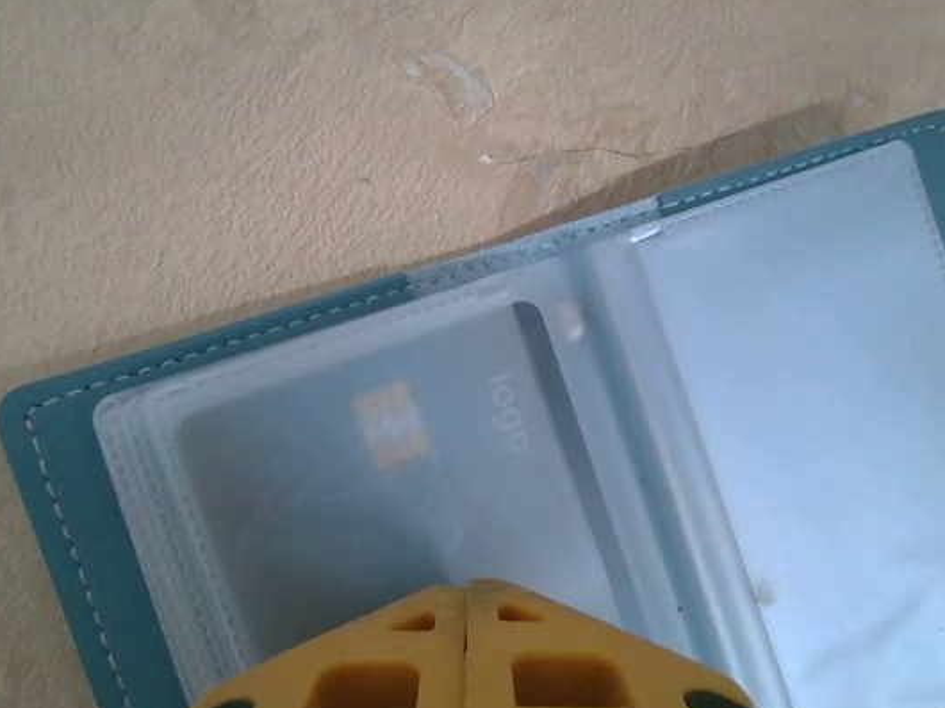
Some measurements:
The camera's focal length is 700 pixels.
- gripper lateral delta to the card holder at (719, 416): 40 mm right
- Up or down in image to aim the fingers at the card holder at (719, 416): Up
